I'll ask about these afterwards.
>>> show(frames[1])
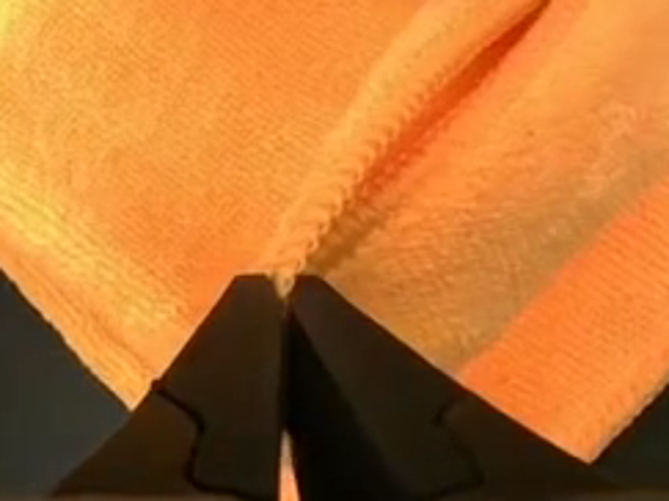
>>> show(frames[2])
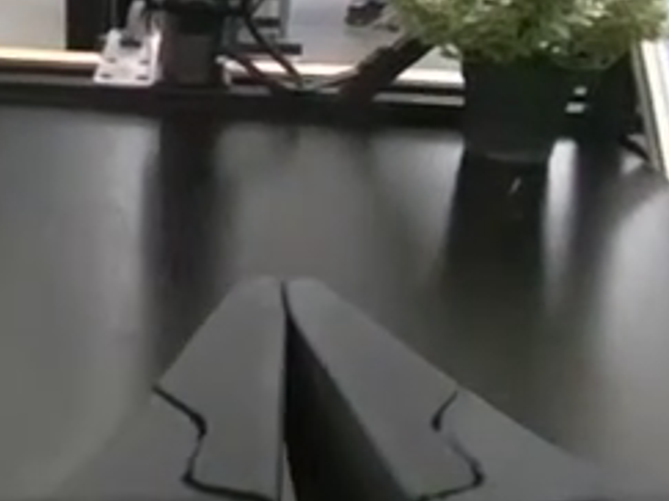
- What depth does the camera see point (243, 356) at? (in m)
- 0.083 m
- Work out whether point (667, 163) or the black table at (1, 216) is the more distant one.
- point (667, 163)
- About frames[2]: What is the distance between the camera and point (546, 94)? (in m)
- 0.651 m
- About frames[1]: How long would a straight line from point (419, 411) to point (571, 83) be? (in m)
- 0.078 m
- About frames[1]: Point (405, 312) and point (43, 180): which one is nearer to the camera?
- point (405, 312)
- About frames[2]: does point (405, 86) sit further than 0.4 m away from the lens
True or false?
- true
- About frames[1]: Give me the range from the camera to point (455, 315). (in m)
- 0.135 m
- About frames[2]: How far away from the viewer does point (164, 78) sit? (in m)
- 0.738 m
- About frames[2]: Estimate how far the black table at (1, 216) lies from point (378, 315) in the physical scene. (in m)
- 0.230 m
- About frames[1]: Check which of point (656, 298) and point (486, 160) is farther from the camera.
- point (656, 298)
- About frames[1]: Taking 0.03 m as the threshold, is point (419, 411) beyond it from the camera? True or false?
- true
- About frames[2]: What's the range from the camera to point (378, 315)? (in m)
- 0.464 m
